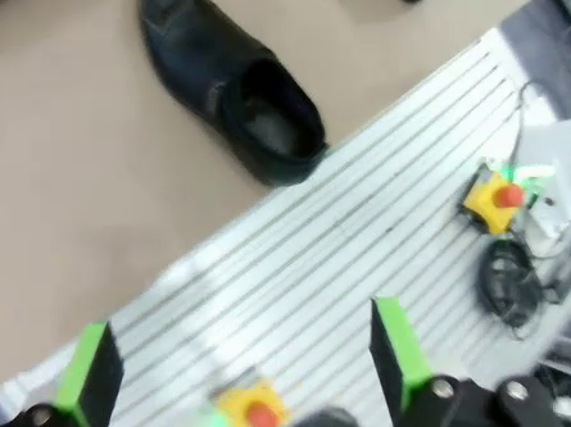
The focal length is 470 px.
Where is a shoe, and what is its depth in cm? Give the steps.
Position in the image: (213, 67)
Opposite edges: (193, 112), (259, 44)
Apparent size = √((259 - 193)² + (112 - 44)²) = 95 px
Real size ≈ 9.5 cm
Distance from the camera = focal length × real size / apparent size = 470 × 9.5 / 95 = 47.0 cm
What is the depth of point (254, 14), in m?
0.522
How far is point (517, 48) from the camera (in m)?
1.789
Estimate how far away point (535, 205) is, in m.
0.723
